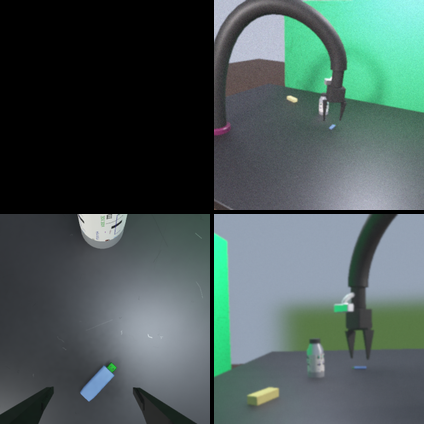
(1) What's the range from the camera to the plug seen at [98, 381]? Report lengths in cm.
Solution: 16.1 centimetres
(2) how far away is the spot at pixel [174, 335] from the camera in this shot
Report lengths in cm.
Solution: 17.1 centimetres
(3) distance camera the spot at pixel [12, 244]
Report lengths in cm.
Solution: 17.2 centimetres
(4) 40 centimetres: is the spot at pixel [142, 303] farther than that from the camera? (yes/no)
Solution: No
